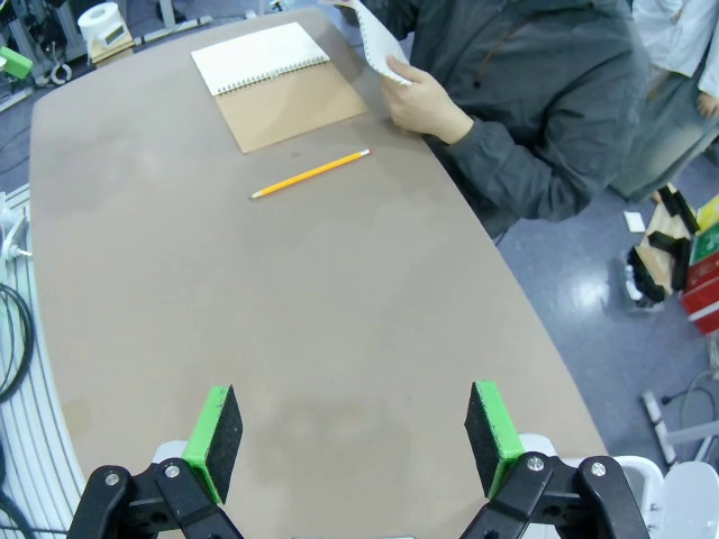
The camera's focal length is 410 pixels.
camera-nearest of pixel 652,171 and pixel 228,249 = pixel 228,249
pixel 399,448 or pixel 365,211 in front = pixel 399,448
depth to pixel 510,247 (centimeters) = 160.0
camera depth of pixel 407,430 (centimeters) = 42.9
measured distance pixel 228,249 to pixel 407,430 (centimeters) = 29.8
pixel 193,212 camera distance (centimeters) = 49.2
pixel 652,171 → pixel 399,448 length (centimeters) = 187.3
